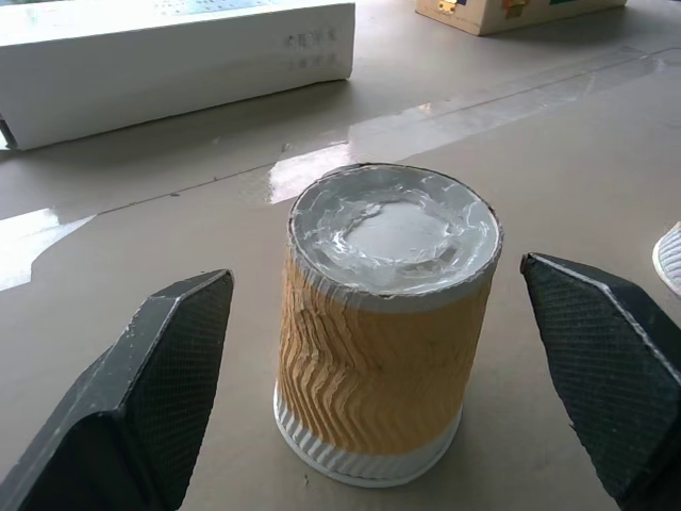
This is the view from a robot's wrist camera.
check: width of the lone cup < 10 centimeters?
yep
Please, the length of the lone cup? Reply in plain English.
Roughly 9.5 centimeters.
